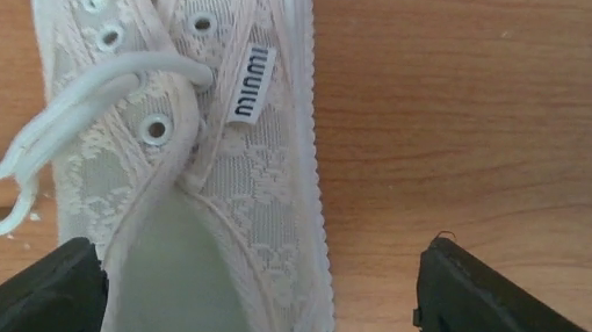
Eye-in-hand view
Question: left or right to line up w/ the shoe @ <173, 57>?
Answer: Left.

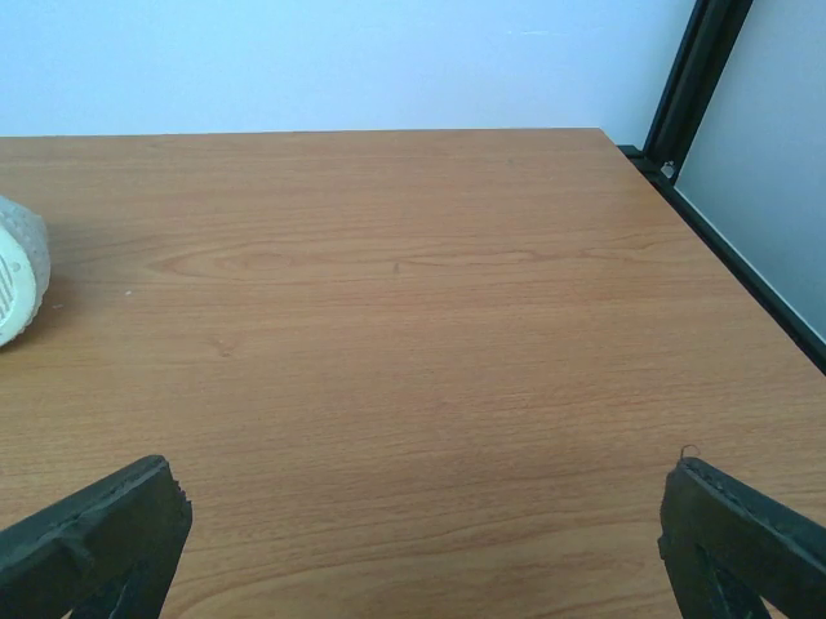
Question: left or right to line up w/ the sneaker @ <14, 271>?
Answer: Left.

